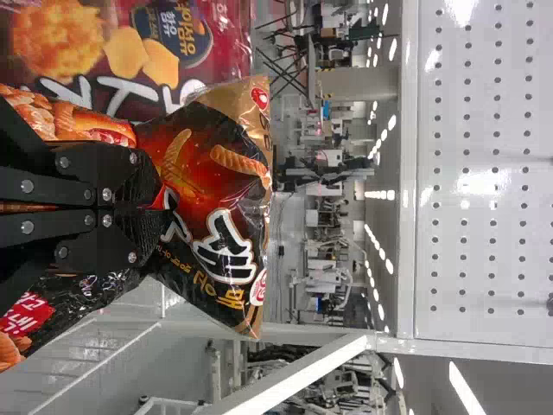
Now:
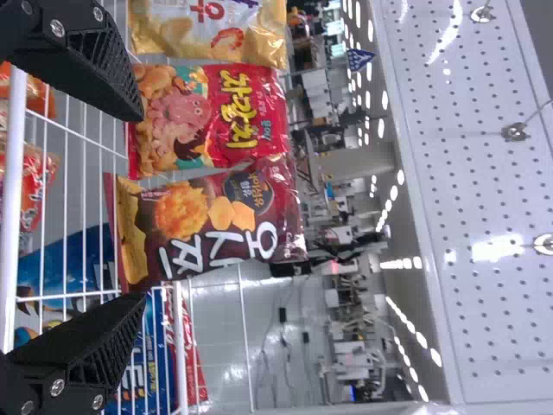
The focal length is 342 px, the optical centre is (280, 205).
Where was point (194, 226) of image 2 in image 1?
[80, 64]
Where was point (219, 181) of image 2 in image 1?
[127, 4]
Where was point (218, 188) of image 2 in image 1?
[123, 13]
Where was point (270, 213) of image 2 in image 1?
[204, 70]
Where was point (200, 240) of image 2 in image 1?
[89, 87]
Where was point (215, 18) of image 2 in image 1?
out of view
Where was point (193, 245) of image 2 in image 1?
[78, 92]
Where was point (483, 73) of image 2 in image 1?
out of view
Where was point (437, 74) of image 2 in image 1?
out of view
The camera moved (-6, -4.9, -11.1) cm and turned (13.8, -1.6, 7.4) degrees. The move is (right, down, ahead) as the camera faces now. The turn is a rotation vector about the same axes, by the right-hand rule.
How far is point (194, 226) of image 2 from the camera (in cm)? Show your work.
In image 1: (80, 64)
Lens distortion: small
Without the rotation = (80, 64) rotated by (-13.8, 1.6, -7.4) degrees = (93, 178)
Parallax in x = 93 - 194 = -101 px
Pixels from centre = 93 - 280 = -187 px
Depth = (focal length * move right - pixels from centre * move ahead) / parallax = (342 * (-6) - (-187) * (-11.1)) / (-101) = (-2052 - 2075.7) / (-101) = -4127.7 / (-101) = 40.9 cm
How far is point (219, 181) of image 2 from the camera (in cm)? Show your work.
In image 1: (127, 4)
Lens distortion: small
Without the rotation = (127, 4) rotated by (-13.8, 1.6, -7.4) degrees = (135, 122)
Parallax in x = 135 - 219 = -84 px
Pixels from centre = 135 - 280 = -145 px
Depth = (focal length * move right - pixels from centre * move ahead) / parallax = (342 * (-6) - (-145) * (-11.1)) / (-84) = (-2052 - 1609.5) / (-84) = -3661.5 / (-84) = 43.6 cm
